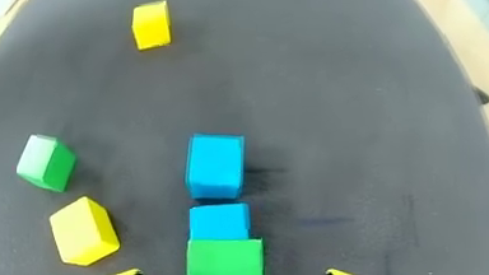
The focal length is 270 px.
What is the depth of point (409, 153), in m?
0.201
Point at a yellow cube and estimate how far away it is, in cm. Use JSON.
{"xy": [152, 17], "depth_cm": 20.1}
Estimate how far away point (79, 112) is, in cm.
19.4
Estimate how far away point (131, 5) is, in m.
0.248
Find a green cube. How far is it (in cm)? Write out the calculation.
Location: (226, 267)
Endpoints: (187, 274), (262, 274)
Size in the image = 262 - 187 = 75 px
True size ≈ 3.1 cm
Distance = focal length × true size / size in the image = 270 × 3.1 / 75 = 11.2 cm
